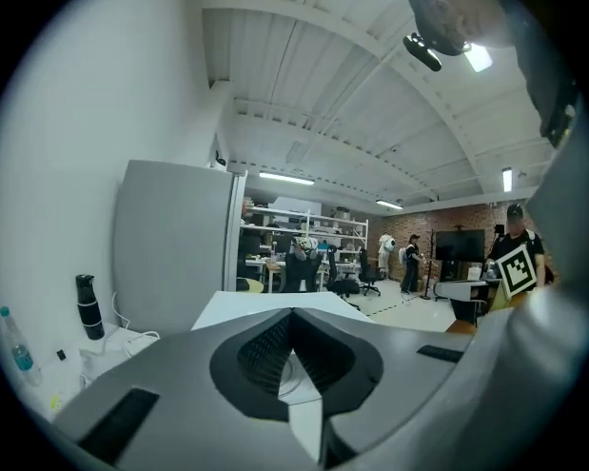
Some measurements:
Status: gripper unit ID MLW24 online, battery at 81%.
- Compute the depth difference, pixel <296, 288> minus pixel <178, 206>. Use meters.
- 1.45 m.
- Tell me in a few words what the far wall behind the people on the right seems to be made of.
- Reddish-brown brick
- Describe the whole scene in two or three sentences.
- A wide fisheye view shows a workshop or lab with a white arched ceiling, strip lights, loaded shelves and office chairs. A grey gripper with dark jaws fills the foreground, and a tall grey cabinet-like unit stands to the left. People are visible on the right, one near a board with a black-and-white pattern, and part of another person's head shows at the top.
- The grey cabinet at pixel <174, 243> from pixel <178, 206>, distance? Use meters.
- 0.15 m.
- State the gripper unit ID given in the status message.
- The gripper unit ID is MLW24.
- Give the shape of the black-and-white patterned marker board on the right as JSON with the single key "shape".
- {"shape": "square"}
